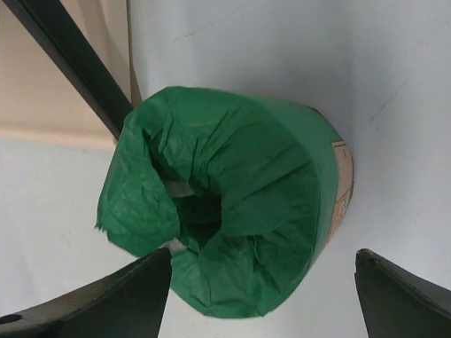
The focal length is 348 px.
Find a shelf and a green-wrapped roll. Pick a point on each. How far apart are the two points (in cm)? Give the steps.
Shelf: at (66, 58), depth ≈ 21.6 cm
Green-wrapped roll: at (243, 192), depth ≈ 13.7 cm
Gap across the image ≈ 14.7 cm
Depth gap = 21.6 - 13.7 = 7.9 cm
Straight-line distance = √(gap across the image² + depth gap²) = √(14.7² + 7.9²) = 16.7 cm
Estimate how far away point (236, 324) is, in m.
0.309
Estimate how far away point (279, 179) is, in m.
0.136
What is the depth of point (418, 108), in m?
0.209
